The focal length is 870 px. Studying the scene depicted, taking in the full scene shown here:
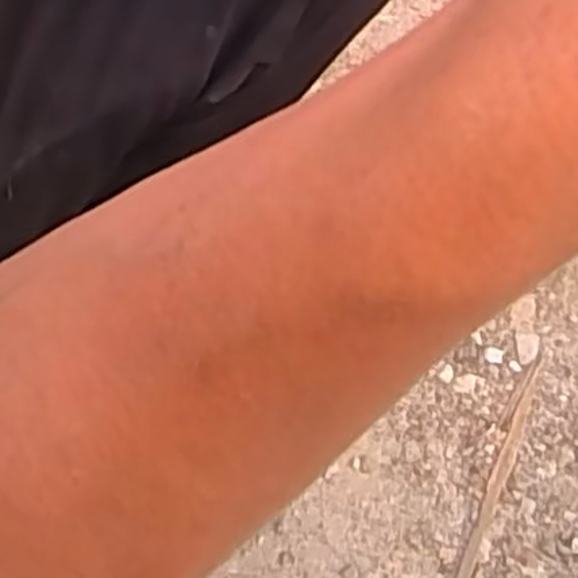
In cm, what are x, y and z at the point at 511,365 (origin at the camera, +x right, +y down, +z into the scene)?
(15.5, 5.3, 59.5)

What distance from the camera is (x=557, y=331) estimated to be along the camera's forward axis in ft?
1.989

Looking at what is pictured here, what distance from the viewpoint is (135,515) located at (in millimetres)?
149

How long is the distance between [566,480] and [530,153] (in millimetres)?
487

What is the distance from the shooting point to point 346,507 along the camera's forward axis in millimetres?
551

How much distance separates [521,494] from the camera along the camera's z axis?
544 millimetres

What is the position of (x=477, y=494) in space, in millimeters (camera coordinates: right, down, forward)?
(121, 132, 547)

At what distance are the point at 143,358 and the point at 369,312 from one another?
3.8 cm

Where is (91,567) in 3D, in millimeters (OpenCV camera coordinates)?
(-33, 48, 153)

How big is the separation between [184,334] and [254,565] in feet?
1.447

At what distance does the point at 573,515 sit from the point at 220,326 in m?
0.466

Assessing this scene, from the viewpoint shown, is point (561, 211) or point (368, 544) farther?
point (368, 544)

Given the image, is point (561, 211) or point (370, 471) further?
point (370, 471)

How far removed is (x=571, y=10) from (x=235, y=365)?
68 millimetres

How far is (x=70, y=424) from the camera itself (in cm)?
14.4

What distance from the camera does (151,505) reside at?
5.83 inches

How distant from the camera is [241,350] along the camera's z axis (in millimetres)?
130

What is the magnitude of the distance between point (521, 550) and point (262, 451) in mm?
430

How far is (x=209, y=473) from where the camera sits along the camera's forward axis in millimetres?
145

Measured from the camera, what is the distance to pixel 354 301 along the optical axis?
0.120 m
